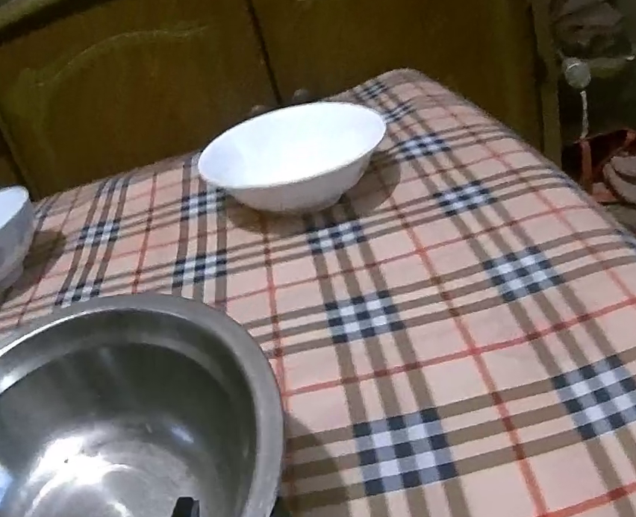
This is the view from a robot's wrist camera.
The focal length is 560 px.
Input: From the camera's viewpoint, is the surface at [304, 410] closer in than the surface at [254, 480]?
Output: No
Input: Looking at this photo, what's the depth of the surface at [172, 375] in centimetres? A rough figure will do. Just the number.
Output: 20
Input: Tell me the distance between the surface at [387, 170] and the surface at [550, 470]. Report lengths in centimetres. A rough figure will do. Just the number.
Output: 31
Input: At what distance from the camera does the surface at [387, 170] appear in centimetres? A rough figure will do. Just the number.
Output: 47
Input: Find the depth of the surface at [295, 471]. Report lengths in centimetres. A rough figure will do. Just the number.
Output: 24
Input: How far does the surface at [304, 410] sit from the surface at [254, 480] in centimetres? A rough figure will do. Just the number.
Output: 14
